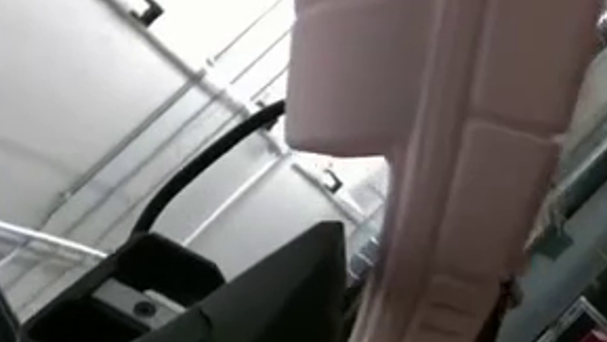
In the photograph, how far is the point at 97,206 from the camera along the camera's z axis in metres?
2.863

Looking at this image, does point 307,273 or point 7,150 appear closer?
point 307,273

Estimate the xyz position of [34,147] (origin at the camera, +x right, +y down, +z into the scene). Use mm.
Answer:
(-892, -84, 2487)

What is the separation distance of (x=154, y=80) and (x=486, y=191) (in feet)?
8.438

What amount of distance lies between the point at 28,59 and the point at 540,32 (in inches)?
91.94

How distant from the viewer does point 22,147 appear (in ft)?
8.065

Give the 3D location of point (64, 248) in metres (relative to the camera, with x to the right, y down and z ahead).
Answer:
(-0.909, 0.296, 2.860)

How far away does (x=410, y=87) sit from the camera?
0.339 ft

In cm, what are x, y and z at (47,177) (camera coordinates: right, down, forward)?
(-89.2, 1.7, 261.2)

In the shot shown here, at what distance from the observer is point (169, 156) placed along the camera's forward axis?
2920mm

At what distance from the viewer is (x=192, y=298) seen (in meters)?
0.229

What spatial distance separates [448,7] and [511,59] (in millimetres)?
12

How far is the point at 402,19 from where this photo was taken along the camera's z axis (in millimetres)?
101

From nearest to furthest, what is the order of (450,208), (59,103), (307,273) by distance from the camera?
(307,273)
(450,208)
(59,103)

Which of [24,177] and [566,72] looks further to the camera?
[24,177]

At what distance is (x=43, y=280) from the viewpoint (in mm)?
2946

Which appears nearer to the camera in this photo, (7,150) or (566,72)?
(566,72)

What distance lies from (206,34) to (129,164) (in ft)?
2.020

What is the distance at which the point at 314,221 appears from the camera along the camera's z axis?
3827mm

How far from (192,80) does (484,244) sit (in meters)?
2.648

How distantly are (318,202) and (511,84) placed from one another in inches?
143.55

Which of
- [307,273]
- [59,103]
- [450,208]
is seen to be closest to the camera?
[307,273]

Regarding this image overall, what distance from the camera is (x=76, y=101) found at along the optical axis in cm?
245.7
